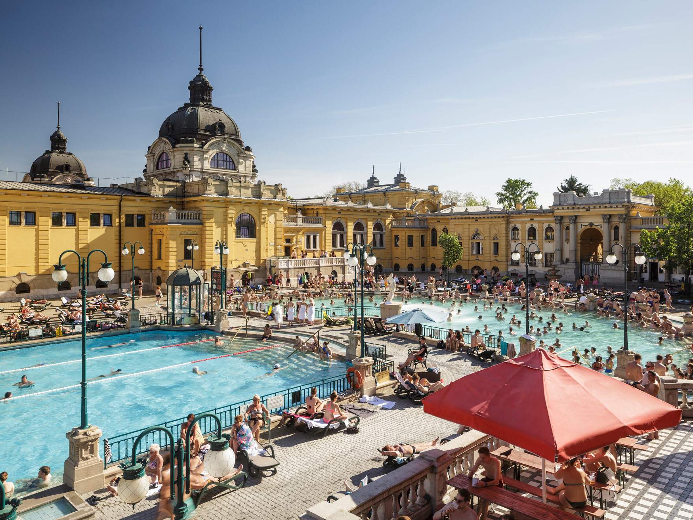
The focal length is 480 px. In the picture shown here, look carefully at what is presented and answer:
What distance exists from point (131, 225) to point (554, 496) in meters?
39.3

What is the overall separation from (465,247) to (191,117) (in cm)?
3307

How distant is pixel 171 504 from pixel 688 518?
26.6 feet

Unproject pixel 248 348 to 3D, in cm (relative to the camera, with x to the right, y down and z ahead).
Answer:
(-481, 435, 2378)

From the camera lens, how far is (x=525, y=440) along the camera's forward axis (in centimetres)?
614

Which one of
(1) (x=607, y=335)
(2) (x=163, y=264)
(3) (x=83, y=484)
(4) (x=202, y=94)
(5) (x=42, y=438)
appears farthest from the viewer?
(4) (x=202, y=94)

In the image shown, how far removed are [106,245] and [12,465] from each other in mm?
29600

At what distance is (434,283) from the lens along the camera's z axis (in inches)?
1721

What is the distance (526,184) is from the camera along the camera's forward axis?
231ft

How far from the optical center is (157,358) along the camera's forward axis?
73.1ft

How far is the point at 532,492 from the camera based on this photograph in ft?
24.4

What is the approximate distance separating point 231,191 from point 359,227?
18.6m

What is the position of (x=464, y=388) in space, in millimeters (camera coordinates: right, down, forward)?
(1818, 1974, 7422)

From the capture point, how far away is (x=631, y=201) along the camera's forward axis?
45196mm

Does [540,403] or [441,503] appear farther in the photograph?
[441,503]

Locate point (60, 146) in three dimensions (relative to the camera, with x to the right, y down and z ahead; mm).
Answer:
(-31918, -12635, 54128)

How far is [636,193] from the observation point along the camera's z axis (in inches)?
2802

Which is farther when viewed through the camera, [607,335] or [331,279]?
[331,279]

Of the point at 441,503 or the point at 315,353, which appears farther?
the point at 315,353

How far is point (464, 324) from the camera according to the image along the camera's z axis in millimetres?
30141

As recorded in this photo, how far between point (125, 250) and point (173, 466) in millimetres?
29117

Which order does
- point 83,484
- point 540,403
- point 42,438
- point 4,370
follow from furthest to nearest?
point 4,370, point 42,438, point 83,484, point 540,403

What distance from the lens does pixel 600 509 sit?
7059mm
